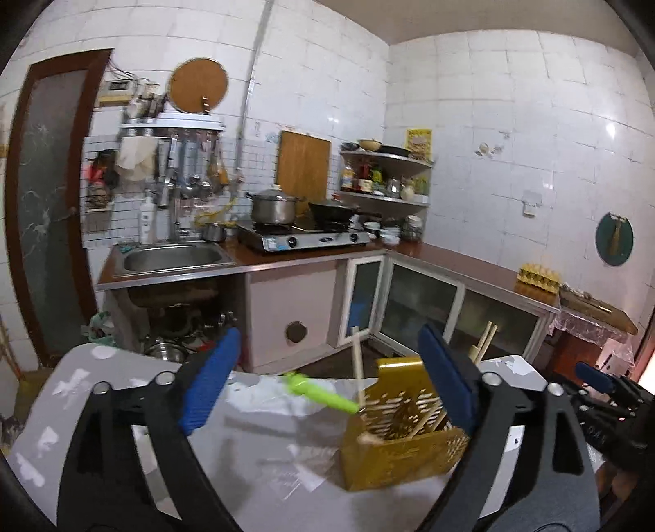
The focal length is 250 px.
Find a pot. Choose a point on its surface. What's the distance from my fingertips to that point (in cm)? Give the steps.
Where the fingertips would meet: at (327, 327), depth ≈ 13.1 cm
Pot: at (272, 208), depth ≈ 120.6 cm
Forward = object depth − fingertip depth = 120.6 − 13.1 = 107.5 cm
Right of the fingertips ≈ -27.0 cm
Down from the fingertips ≈ -29.0 cm
Distance = √(forward² + right² + down²) = √(107.5² + (-27.0)² + (-29.0)²) = 114.6 cm
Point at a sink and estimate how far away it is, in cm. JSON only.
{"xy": [172, 258], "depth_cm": 96.4}
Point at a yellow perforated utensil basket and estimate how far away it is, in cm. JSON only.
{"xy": [403, 442], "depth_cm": 18.5}
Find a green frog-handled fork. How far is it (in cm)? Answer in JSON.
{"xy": [321, 394], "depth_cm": 20.3}
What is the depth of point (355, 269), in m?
1.44
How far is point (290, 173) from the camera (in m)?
1.60
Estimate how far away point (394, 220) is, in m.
2.07
